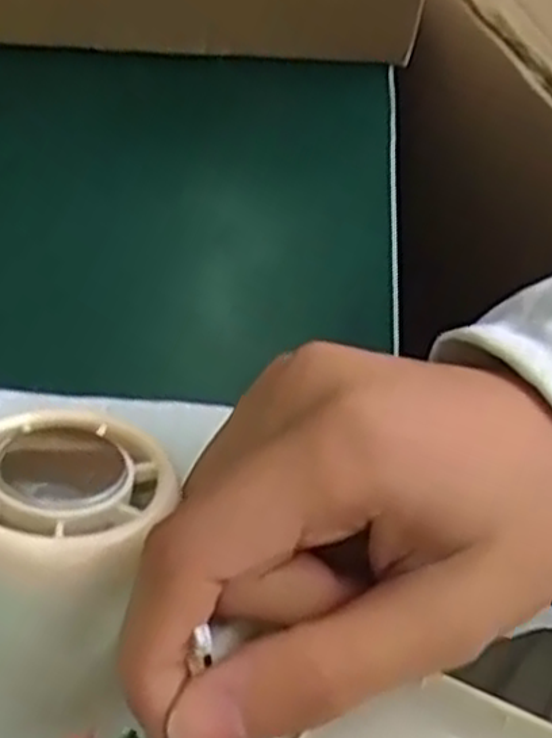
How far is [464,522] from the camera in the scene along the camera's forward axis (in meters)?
0.199

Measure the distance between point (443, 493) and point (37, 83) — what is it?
0.857 ft

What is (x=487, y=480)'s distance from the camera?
203 mm

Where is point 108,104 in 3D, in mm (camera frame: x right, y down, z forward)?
(-68, -108, 380)

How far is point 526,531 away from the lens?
20.6 centimetres

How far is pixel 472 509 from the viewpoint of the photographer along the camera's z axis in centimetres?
19.9

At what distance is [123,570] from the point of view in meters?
0.208

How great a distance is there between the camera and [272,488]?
0.619 ft

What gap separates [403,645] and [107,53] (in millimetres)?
268

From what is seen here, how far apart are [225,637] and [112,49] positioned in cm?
24.8

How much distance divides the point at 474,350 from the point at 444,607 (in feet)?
0.244

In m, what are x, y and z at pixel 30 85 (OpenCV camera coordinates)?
(-0.098, -0.114, 0.375)

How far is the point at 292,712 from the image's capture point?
18.9 centimetres

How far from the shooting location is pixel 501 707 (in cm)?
21.3

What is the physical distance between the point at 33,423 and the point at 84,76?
7.45 inches

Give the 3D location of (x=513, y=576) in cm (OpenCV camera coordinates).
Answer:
(5.2, 4.5, 20.5)

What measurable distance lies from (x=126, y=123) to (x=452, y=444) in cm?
23.9

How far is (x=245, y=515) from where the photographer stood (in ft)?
0.619
